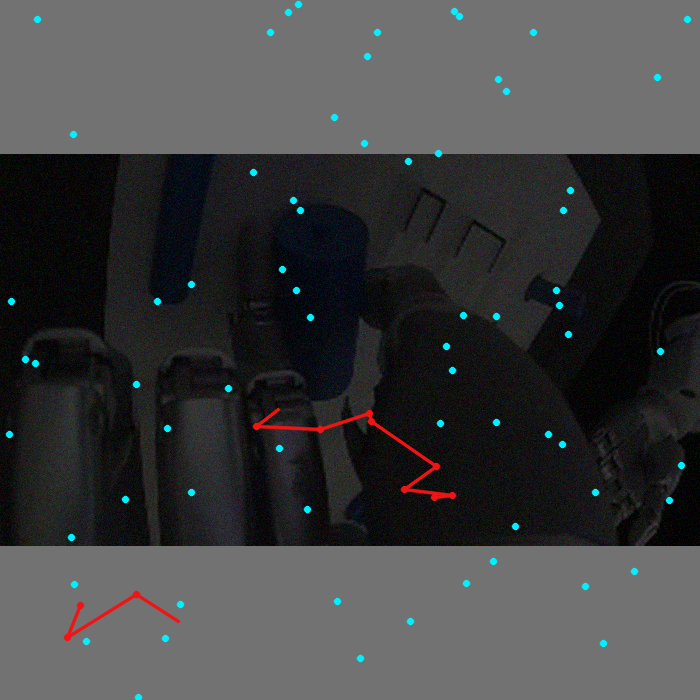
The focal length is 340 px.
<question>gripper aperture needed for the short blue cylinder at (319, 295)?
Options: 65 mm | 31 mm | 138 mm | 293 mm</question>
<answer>31 mm</answer>
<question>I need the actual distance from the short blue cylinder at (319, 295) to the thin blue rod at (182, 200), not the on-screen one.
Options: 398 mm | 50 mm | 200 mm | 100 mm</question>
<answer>50 mm</answer>
